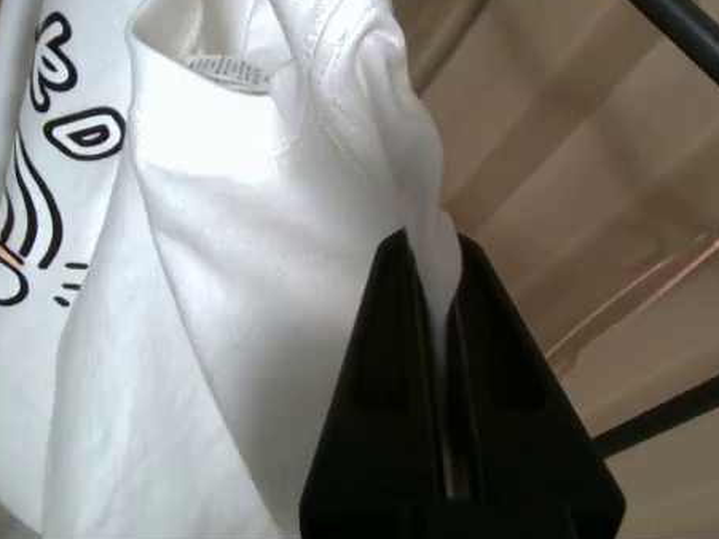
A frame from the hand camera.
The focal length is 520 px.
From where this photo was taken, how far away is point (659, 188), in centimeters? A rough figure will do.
56 centimeters
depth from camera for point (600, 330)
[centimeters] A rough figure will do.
66 centimeters
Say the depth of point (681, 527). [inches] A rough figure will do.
26 inches
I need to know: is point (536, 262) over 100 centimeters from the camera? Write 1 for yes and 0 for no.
0
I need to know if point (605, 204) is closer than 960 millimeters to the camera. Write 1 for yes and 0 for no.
1
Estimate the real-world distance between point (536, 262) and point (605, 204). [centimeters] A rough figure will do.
12 centimeters
